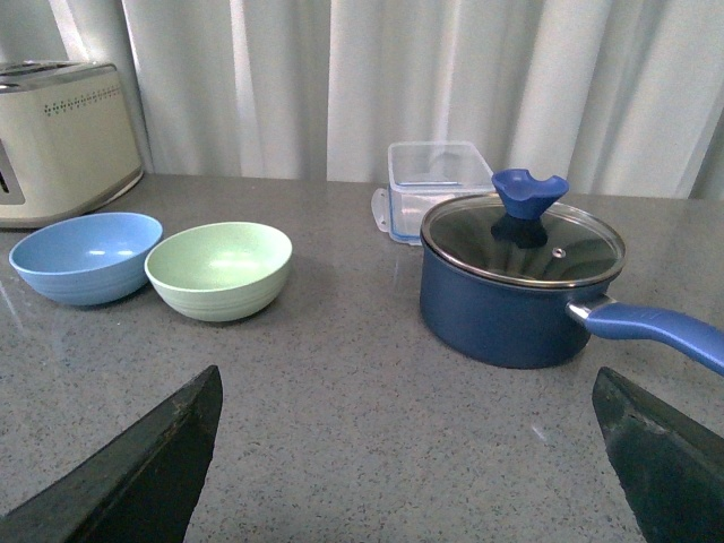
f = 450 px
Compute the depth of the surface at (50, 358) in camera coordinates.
15.1in

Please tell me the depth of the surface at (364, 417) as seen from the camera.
13.0in

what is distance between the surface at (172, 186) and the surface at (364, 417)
23.1in

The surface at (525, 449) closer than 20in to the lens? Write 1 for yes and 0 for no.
1

